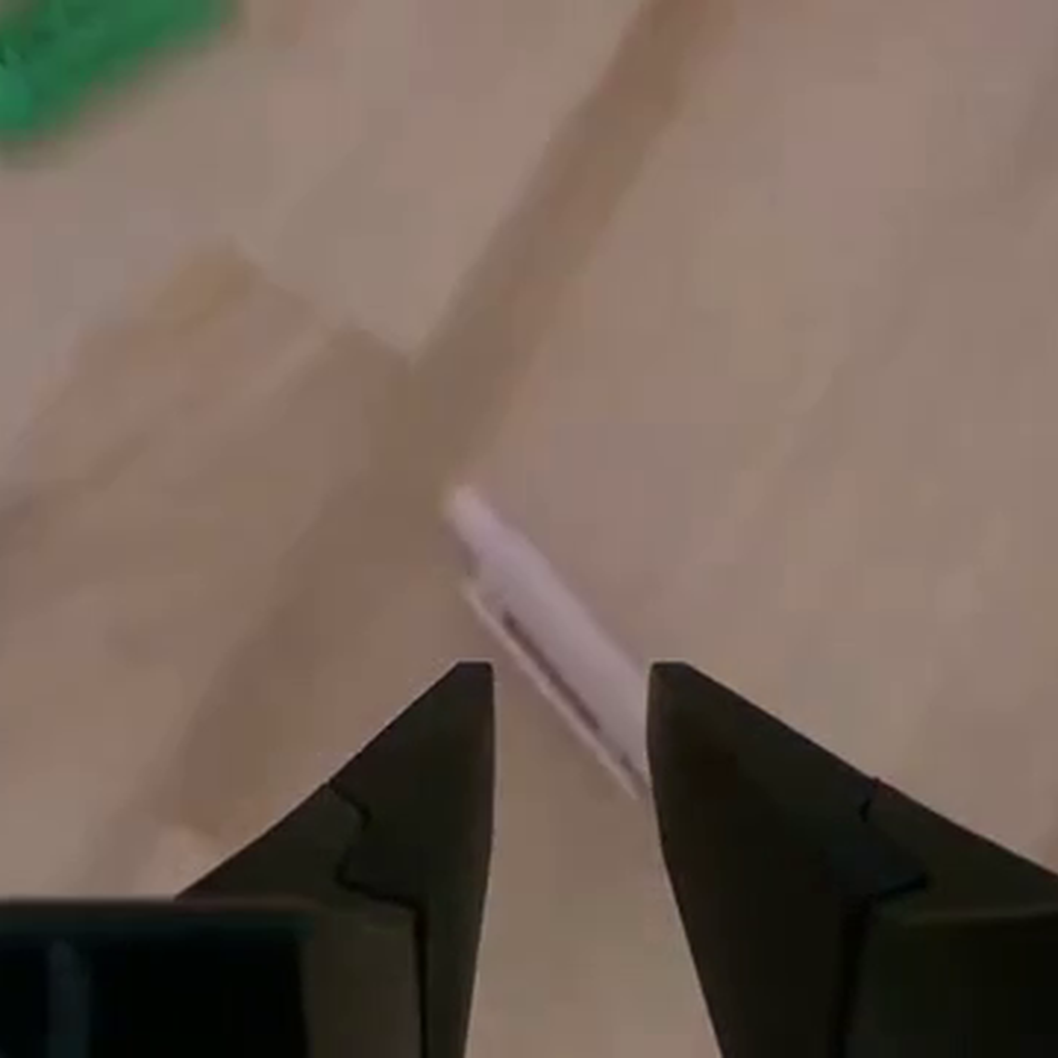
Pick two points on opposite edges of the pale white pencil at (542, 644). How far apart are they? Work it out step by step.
Physical span ≈ 1.4 cm
Edge pixels: (518, 666), (587, 606)
Span in the image = √((587 - 518)² + (666 - 606)²) = 91 px
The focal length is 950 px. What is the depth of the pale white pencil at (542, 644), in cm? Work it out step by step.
Distance = focal length × physical span / span in the image = 950 × 1.4 / 91 = 14.6 cm
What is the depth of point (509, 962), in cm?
13.7
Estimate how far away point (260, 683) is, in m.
0.143
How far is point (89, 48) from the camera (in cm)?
15.4
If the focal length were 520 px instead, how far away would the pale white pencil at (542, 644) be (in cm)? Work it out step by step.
Distance = focal length × physical span / span in the image = 520 × 1.4 / 91 = 8.0 cm
